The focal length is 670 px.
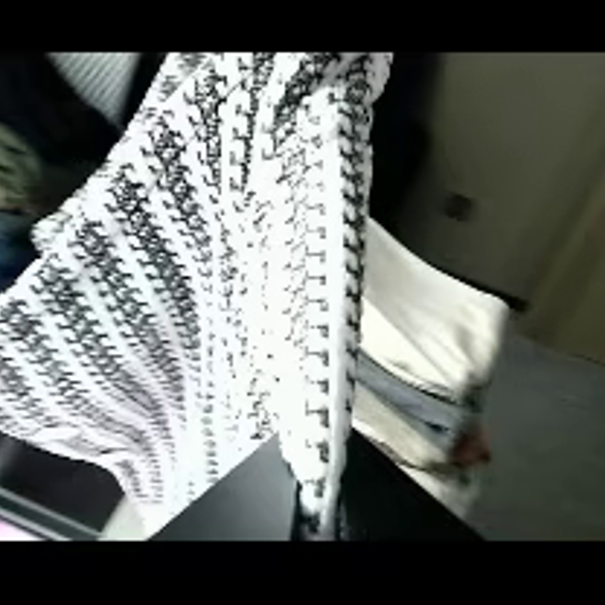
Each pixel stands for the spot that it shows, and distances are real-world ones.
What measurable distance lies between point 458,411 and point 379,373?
0.089m

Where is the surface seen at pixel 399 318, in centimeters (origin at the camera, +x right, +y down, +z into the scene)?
(10.4, 1.7, 72.0)

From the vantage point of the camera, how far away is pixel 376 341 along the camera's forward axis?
2.344ft

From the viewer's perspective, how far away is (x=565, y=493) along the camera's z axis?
1.616 metres

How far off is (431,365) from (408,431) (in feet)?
0.253

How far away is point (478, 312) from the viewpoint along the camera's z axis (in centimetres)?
74.0

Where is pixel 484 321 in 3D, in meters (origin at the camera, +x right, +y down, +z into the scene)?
(0.196, 0.021, 0.734)

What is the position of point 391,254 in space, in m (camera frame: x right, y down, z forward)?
(0.099, -0.054, 0.759)

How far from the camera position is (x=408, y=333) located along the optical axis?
0.713m

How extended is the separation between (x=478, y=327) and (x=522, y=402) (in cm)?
118.6

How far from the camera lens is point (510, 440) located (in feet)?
5.568

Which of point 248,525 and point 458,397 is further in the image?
point 458,397

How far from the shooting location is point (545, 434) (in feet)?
5.751

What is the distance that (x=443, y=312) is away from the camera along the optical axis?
0.736m

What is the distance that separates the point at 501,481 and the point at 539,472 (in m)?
0.122

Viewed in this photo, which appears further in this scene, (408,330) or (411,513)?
(408,330)

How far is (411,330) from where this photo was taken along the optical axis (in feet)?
2.347

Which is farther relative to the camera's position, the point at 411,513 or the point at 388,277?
the point at 388,277

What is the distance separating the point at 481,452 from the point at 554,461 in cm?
104.9

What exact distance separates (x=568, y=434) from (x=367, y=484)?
5.967 ft

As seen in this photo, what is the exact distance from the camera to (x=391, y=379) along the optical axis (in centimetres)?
71.1
